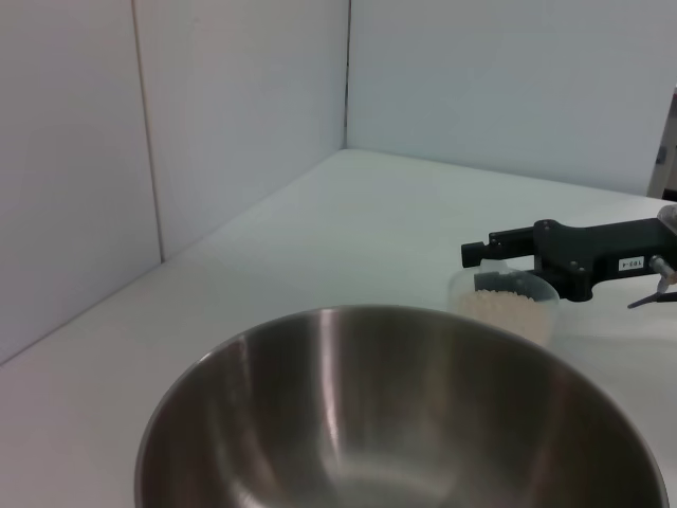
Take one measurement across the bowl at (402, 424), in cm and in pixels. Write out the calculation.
True size ≈ 21.7 cm
Opposite edges: (158, 406), (617, 406)
Size in the image = 617 - 158 = 459 px
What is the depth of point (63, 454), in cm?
39.3
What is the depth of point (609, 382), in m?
0.463
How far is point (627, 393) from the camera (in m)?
0.454
